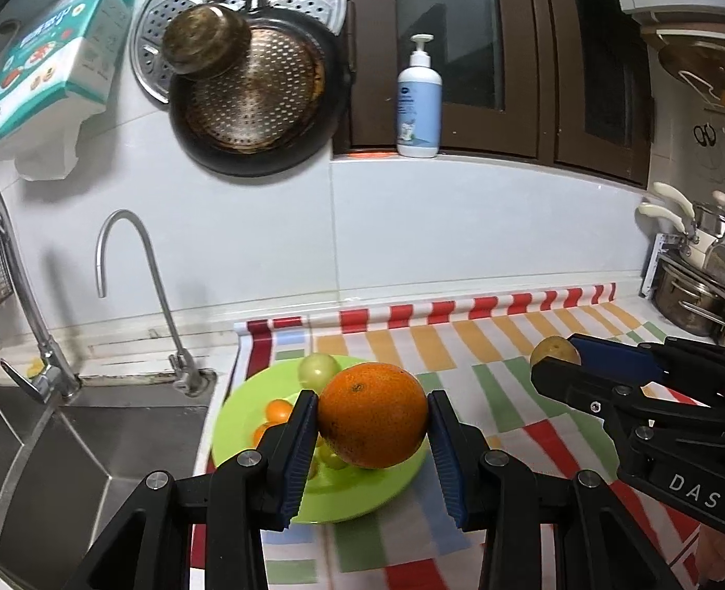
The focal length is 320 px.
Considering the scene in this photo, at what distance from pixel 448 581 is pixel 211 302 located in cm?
45.5

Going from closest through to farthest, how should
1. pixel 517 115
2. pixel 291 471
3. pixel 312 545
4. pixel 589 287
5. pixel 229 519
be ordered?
1. pixel 229 519
2. pixel 291 471
3. pixel 312 545
4. pixel 517 115
5. pixel 589 287

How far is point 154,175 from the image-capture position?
0.346 m

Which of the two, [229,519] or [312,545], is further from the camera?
[312,545]

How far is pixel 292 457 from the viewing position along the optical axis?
8.0cm

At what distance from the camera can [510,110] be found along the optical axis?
441 mm

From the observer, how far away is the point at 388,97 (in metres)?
0.415

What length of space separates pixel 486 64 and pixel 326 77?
12.07 inches

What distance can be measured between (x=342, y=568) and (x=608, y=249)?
0.697 metres

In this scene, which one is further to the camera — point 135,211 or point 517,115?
point 517,115

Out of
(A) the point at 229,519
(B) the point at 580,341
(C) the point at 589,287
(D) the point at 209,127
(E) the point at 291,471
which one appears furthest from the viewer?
(C) the point at 589,287

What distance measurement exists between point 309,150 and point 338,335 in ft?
0.863

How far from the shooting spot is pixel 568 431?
0.909 ft

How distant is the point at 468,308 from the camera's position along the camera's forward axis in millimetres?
484

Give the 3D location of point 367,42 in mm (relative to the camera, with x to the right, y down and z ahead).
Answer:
(3, -378, 368)

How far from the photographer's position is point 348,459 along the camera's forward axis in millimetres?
104

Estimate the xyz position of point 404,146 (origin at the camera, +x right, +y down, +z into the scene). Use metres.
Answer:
(0.056, -0.208, 0.410)

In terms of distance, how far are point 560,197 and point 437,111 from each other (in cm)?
25.7

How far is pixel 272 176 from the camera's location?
38.1 cm

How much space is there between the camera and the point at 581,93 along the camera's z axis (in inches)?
16.71

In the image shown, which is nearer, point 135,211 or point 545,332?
point 135,211

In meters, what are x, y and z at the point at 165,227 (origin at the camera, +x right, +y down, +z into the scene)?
(-0.277, -0.099, 0.381)

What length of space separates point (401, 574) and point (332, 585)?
0.173 ft
